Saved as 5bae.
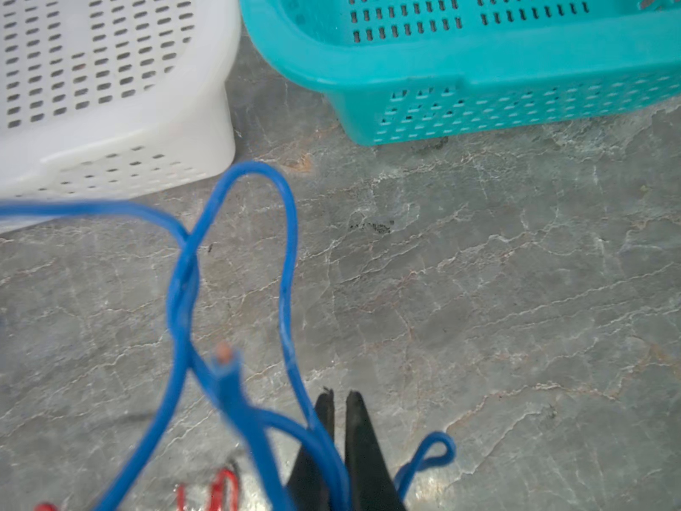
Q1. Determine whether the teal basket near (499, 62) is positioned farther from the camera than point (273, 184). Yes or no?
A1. no

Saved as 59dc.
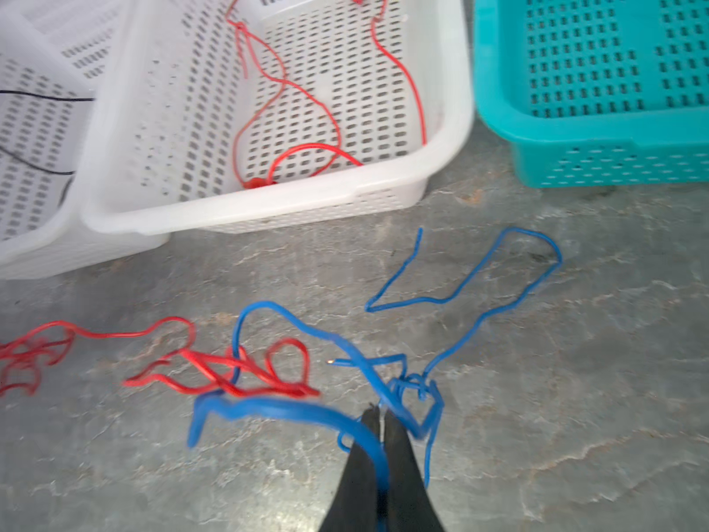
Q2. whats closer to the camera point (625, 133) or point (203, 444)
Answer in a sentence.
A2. Point (625, 133) is the nearer one.

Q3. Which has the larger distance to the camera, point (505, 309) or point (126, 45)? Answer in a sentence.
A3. That's point (126, 45).

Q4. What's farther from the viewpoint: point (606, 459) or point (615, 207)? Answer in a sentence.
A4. The more distant is point (615, 207).

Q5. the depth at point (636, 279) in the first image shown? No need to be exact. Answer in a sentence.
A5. I'd estimate 17 centimeters.

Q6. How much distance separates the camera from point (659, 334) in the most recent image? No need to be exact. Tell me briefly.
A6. Roughly 17 centimeters.

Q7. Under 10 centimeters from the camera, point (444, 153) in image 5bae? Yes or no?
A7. no

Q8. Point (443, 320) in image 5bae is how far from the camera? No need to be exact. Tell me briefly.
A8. Roughly 17 centimeters from the viewpoint.

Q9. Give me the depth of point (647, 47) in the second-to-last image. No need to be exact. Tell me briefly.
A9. Roughly 8 centimeters.

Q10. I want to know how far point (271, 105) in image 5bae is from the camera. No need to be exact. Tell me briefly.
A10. Estimated at 19 centimeters.

